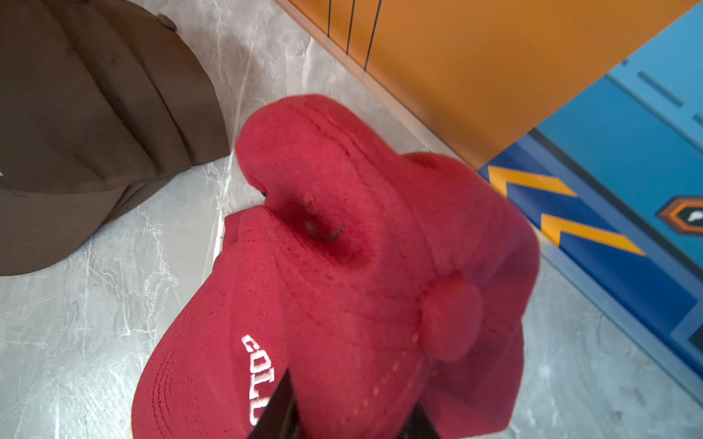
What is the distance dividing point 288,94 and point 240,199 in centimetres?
14.0

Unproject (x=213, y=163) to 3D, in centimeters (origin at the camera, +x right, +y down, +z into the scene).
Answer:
(-15.4, -5.8, 27.8)

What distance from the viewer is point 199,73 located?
0.215 metres

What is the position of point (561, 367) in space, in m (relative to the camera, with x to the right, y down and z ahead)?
(0.222, 0.146, 0.280)

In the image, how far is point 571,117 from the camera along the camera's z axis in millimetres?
233

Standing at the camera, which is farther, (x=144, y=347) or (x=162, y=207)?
(x=162, y=207)

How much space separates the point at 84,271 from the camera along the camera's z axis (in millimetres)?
233

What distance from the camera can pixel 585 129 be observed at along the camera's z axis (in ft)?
0.759

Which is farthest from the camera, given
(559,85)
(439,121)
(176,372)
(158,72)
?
(439,121)

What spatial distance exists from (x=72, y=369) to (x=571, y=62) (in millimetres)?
479

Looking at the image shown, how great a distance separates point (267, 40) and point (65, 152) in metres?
0.253

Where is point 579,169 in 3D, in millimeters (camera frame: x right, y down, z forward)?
(224, -46, 258)

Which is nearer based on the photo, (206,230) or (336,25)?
(206,230)

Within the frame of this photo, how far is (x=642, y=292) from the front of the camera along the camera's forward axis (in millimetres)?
302

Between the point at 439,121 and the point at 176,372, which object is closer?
the point at 176,372

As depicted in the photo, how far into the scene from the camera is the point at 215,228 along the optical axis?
0.261m

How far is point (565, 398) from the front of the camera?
273mm

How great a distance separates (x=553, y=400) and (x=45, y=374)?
1.554 ft

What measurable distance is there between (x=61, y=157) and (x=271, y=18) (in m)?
0.288

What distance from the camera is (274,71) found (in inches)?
12.62

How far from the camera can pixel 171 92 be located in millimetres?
201

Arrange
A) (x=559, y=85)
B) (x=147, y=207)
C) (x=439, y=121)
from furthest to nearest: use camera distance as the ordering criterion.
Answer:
(x=439, y=121) > (x=147, y=207) > (x=559, y=85)

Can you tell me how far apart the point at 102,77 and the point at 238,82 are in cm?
15.7
